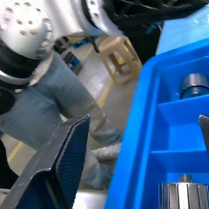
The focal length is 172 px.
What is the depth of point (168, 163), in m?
0.132
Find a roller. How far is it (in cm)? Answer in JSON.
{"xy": [196, 85], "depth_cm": 15.6}
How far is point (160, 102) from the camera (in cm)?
16.5
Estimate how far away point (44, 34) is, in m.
0.175
